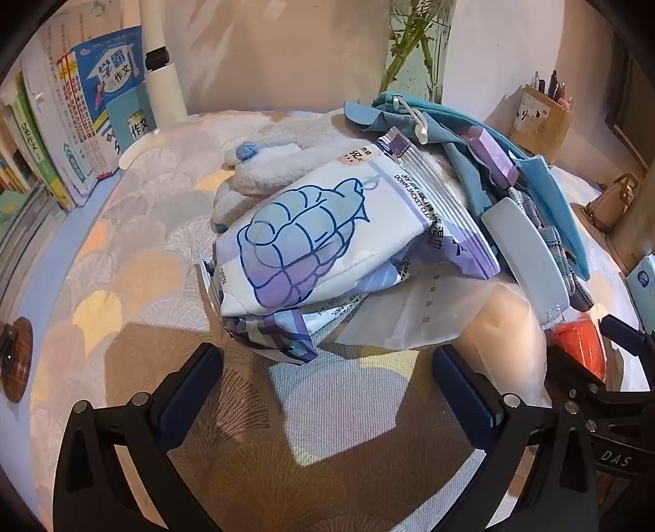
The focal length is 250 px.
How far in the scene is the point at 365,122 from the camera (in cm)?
11.7

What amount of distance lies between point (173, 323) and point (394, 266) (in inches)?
4.36

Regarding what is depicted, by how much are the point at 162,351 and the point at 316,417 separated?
3.19 inches

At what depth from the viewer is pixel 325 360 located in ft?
0.343

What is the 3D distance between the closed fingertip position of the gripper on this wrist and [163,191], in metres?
0.179

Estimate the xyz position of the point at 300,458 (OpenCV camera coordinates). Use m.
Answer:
(-0.009, 0.074, 0.079)

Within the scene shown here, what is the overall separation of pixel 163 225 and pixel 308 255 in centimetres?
13.5

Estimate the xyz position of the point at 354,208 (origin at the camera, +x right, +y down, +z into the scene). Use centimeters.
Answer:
(1.0, -2.2, 8.3)

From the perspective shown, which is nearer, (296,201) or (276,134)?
(296,201)

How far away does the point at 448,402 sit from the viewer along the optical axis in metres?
0.084

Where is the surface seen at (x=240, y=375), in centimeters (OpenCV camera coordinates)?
(-3.7, 4.5, 9.9)

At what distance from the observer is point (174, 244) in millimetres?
142

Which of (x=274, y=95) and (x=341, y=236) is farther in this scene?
(x=274, y=95)

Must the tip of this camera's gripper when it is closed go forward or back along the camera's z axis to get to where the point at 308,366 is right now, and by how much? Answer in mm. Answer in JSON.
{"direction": "back", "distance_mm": 28}

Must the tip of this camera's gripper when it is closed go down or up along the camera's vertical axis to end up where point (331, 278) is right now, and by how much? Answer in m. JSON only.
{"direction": "up", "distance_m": 0.033}

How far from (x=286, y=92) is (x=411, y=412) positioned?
38.9 centimetres

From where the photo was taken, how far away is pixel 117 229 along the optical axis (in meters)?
0.150

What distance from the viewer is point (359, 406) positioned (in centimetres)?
9.3

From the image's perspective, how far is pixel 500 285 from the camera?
0.269ft

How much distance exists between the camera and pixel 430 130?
10.7cm

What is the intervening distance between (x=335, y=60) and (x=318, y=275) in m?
0.338

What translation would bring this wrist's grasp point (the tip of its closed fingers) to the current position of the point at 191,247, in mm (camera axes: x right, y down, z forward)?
(-82, -50, 10)

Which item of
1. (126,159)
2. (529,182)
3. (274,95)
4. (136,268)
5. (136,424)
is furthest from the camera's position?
(274,95)

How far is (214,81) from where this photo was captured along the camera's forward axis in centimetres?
26.5

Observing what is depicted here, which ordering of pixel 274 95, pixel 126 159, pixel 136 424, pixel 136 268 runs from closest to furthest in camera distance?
pixel 136 424, pixel 136 268, pixel 126 159, pixel 274 95

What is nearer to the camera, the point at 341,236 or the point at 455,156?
the point at 341,236
